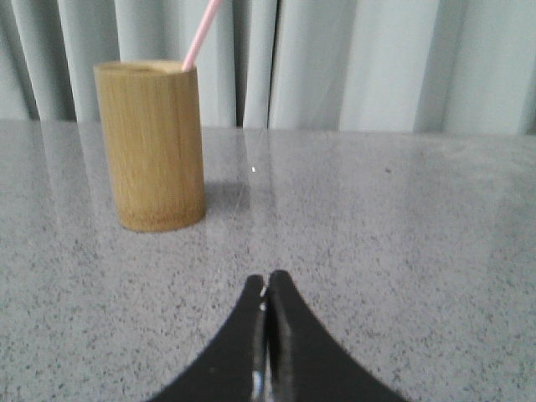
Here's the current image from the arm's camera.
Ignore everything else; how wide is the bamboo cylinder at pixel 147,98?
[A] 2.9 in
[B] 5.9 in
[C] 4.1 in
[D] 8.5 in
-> A
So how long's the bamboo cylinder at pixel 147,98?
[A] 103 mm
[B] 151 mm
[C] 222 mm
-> B
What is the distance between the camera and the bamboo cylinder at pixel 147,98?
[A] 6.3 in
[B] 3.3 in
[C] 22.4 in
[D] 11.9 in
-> D
